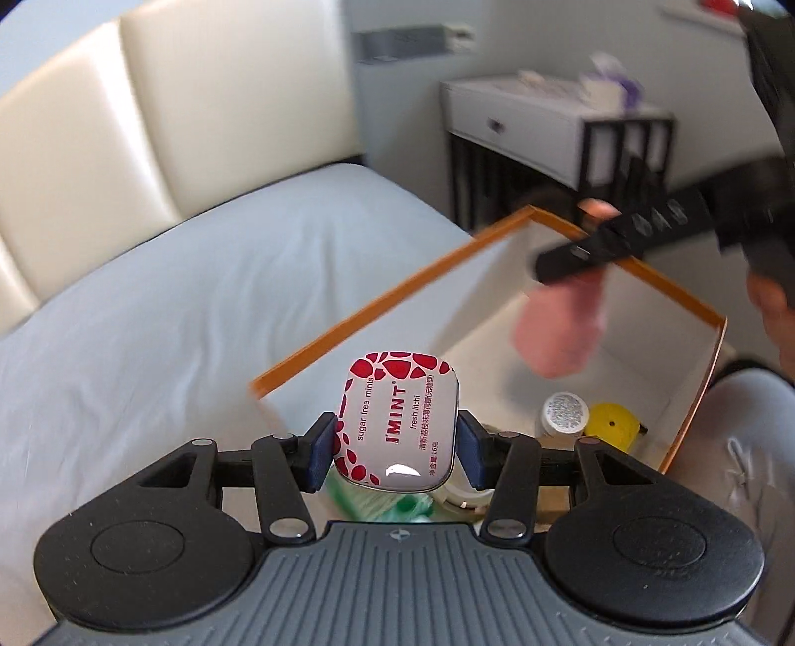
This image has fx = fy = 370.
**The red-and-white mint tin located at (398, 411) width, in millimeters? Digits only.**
40

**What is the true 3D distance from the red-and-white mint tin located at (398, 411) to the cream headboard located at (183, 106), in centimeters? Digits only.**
78.5

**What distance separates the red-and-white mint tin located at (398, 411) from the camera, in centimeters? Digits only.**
12.4

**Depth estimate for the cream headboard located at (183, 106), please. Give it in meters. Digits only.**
0.558

